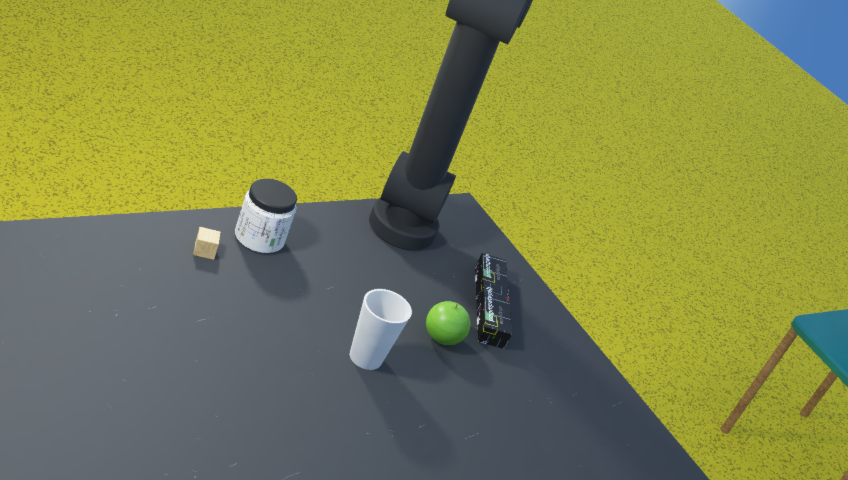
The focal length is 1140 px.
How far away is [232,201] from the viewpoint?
3.573 meters

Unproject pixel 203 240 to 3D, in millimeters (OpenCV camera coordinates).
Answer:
(-344, 1, 1781)

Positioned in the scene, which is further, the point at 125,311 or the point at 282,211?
the point at 282,211

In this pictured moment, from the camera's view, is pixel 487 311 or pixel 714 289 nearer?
pixel 487 311

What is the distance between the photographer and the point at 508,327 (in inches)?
73.53

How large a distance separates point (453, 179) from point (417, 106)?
255.0 cm

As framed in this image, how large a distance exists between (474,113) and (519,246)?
2.833ft

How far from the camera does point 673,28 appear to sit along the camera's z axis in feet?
20.258

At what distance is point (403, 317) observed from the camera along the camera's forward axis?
170.7 cm

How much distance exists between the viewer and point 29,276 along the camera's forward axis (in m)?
1.635

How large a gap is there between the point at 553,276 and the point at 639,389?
0.528 m

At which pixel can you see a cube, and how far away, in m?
[206, 243], 1.784 m

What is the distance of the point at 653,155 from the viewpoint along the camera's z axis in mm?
4853

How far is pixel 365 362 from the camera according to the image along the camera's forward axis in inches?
67.46

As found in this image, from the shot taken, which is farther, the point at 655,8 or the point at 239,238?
the point at 655,8

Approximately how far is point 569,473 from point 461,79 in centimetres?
62.1

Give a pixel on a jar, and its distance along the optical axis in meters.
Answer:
(266, 216), 1.809 meters

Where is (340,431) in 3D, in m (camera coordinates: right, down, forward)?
(-0.117, 0.269, 1.602)

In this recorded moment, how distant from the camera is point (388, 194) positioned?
1969mm
